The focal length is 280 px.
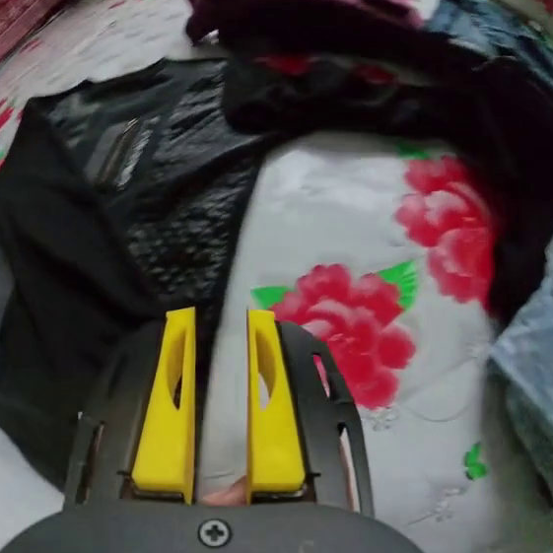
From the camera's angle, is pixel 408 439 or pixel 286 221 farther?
pixel 286 221

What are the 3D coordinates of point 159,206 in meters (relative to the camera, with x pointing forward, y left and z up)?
(0.242, 0.107, 0.069)

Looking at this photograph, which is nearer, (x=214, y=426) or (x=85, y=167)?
(x=214, y=426)

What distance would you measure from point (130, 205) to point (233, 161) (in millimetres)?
109

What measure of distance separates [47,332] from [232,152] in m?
0.248

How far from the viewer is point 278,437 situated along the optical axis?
0.213 feet

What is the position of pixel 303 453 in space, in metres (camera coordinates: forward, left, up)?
(0.062, -0.009, -0.044)

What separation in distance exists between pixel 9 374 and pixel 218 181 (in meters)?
0.289

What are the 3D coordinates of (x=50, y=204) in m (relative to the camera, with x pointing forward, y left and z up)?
(0.250, 0.257, 0.098)

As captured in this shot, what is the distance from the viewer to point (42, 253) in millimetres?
225

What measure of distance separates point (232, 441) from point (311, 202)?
21.0 centimetres

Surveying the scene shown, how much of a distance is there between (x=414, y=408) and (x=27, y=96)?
0.918 m

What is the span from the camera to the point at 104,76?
1.229ft

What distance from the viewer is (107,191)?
254 millimetres

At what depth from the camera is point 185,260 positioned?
8.75 inches

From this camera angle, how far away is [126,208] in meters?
0.245

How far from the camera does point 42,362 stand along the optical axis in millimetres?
185

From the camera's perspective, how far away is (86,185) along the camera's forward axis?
25.7cm

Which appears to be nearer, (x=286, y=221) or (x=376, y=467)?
(x=376, y=467)

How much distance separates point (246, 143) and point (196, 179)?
0.200 ft

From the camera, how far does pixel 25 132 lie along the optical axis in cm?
28.9
